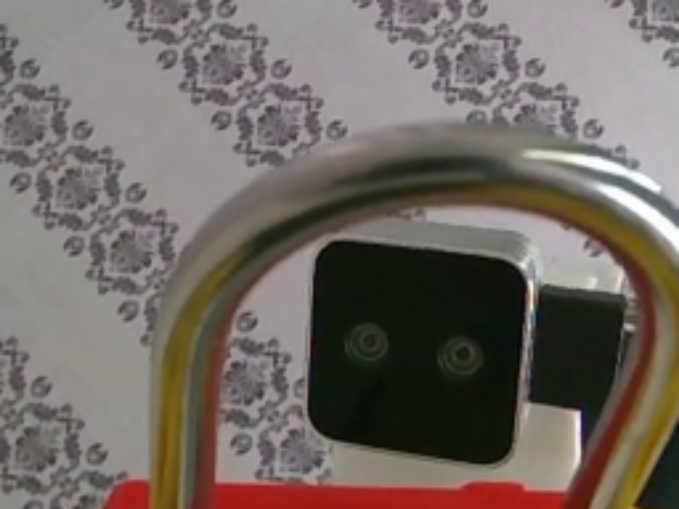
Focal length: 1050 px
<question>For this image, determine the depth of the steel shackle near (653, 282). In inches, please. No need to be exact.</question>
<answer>2 inches</answer>
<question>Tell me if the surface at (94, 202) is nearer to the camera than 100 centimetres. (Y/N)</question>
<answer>Y</answer>
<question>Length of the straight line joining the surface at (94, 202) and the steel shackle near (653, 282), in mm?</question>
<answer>703 millimetres</answer>
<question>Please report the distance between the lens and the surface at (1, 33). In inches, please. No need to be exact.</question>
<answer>29 inches</answer>
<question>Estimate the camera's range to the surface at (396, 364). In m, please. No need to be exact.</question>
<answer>0.21 metres</answer>
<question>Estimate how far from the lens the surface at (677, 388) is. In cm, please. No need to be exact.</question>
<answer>6 centimetres</answer>
